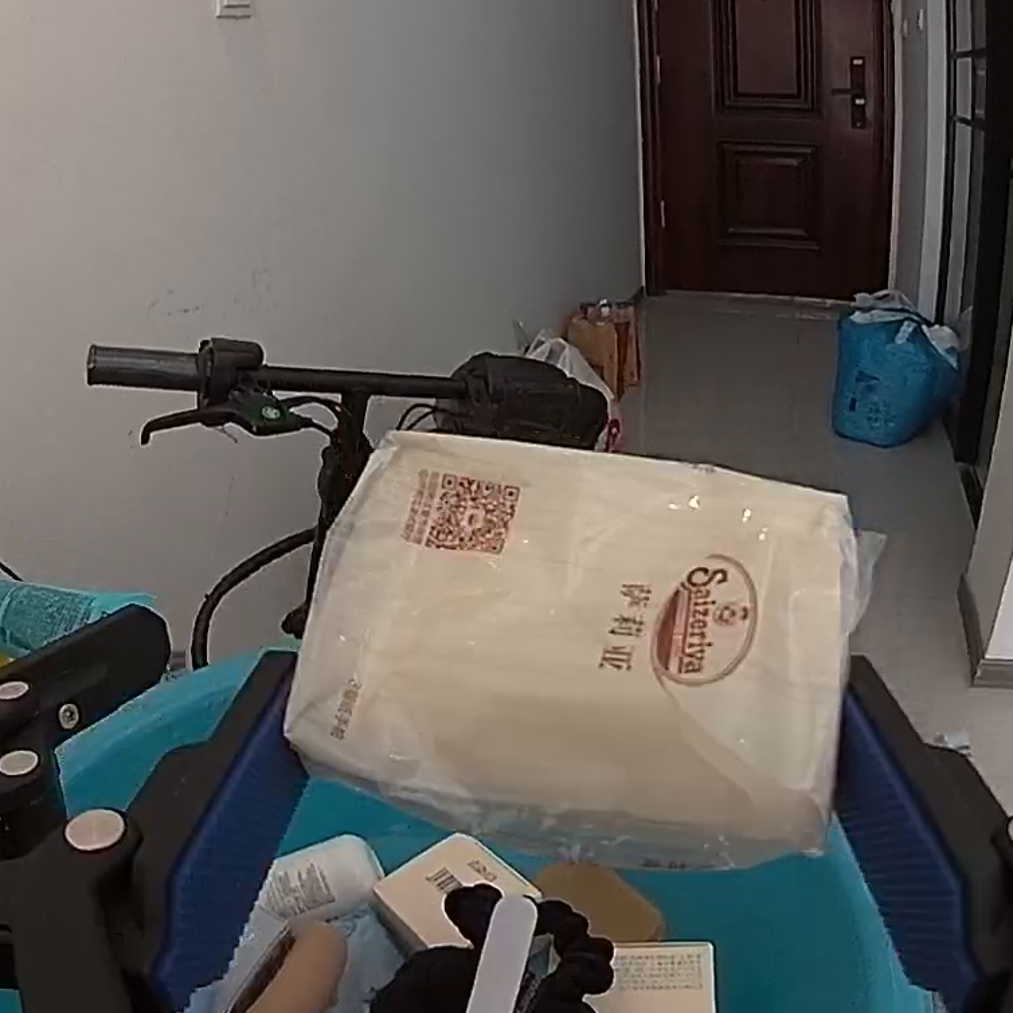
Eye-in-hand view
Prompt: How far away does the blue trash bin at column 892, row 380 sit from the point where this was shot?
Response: 2375 mm.

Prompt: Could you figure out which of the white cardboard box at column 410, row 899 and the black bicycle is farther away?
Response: The black bicycle.

